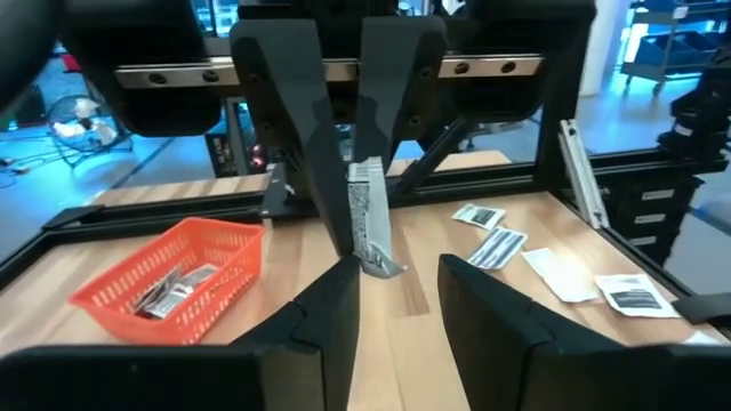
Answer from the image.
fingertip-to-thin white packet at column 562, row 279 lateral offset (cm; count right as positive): 19.6
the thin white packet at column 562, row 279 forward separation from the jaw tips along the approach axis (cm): 24.7
